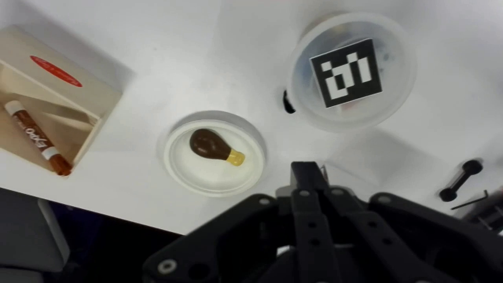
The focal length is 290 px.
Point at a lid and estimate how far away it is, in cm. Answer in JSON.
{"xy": [346, 30], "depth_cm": 24.9}
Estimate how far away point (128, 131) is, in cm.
41.9
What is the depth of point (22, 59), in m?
0.32
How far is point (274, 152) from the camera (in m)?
0.44
